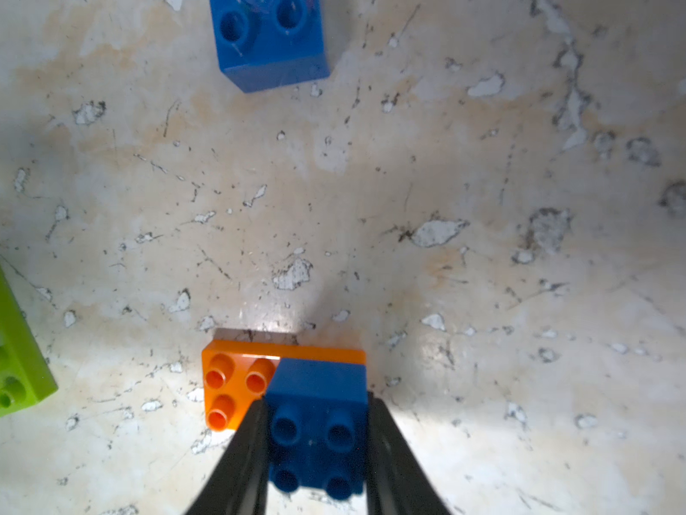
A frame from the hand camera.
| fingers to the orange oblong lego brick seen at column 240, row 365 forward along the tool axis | 1.1cm |
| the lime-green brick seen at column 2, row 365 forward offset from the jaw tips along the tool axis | 2.0cm |
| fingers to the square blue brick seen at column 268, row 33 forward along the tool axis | 2.7cm |
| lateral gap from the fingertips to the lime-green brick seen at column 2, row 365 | 12.2cm to the left |
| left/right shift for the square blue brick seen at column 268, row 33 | 1.1cm to the left |
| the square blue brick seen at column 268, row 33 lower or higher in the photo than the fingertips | Higher |
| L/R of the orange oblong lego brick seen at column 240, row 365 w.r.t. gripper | Left |
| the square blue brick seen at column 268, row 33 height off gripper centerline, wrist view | 10.1cm up |
